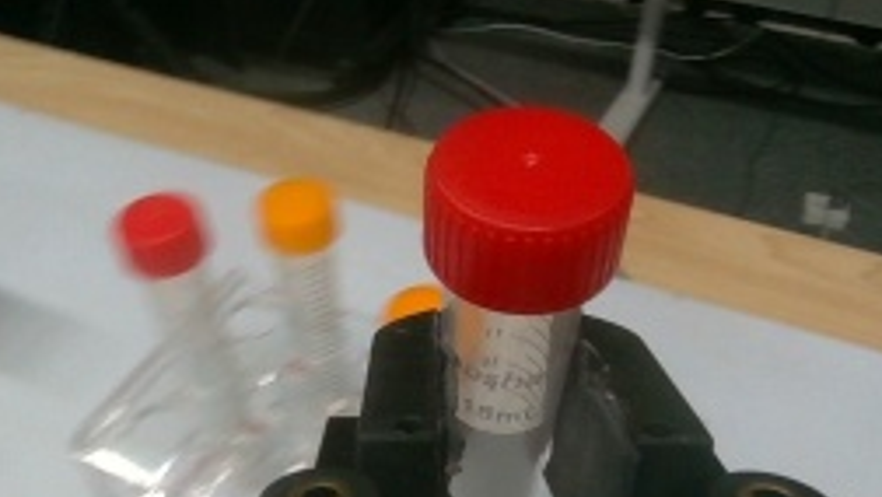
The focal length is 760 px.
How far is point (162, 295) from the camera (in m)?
0.189
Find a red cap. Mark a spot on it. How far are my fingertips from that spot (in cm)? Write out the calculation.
Where the fingertips would meet: at (486, 382), depth: about 11.2 cm
Red cap: at (162, 225), depth: about 17.9 cm
Ahead = object depth - fingertip depth = 17.9 - 11.2 = 6.7 cm
Right of the fingertips: about -7.1 cm
Down from the fingertips: about -3.3 cm
Total distance = sqrt(ahead^2 + right^2 + down^2) = sqrt(6.7^2 + (-7.1)^2 + (-3.3)^2) = 10.3 cm
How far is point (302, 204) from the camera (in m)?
0.194
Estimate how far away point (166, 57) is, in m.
1.537
